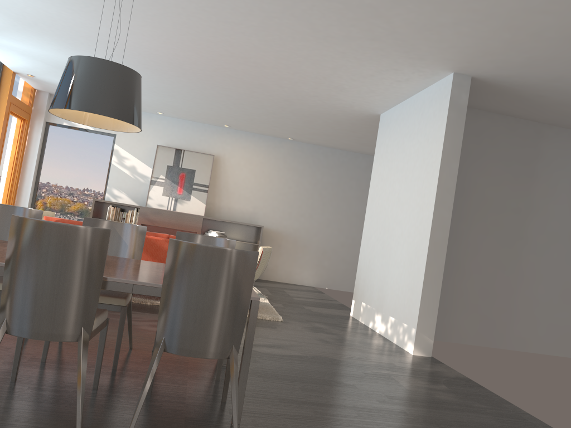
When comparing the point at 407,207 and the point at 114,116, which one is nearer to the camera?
the point at 114,116

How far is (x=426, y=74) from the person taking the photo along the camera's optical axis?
18.8 feet

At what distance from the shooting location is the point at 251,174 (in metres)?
10.9

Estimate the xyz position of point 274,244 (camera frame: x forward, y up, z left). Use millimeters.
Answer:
(10908, -778, 240)

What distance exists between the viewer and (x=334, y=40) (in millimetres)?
5148

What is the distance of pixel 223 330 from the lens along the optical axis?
2.55 m

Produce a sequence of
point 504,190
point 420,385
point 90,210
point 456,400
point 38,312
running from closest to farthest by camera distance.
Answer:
point 38,312 → point 456,400 → point 420,385 → point 504,190 → point 90,210

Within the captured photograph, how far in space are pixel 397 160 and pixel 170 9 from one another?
11.3 feet

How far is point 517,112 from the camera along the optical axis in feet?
21.5

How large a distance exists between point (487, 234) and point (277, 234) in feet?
16.9

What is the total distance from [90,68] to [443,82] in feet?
13.6

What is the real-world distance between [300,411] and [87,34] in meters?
5.28

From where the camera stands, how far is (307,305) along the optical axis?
25.8 ft

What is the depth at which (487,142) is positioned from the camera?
6701 mm

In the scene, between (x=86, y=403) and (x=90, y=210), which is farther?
(x=90, y=210)

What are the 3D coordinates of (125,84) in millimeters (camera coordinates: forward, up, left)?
(3037, 770, 981)

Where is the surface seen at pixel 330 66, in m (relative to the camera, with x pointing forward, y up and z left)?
(5.94, 1.72, -0.54)

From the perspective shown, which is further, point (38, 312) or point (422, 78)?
point (422, 78)

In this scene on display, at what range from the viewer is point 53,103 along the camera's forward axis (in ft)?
9.75

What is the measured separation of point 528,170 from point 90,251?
20.3 feet

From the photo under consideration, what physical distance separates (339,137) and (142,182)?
167 inches

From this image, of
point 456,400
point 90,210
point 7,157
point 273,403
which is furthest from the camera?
point 90,210

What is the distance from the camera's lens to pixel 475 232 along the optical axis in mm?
6647
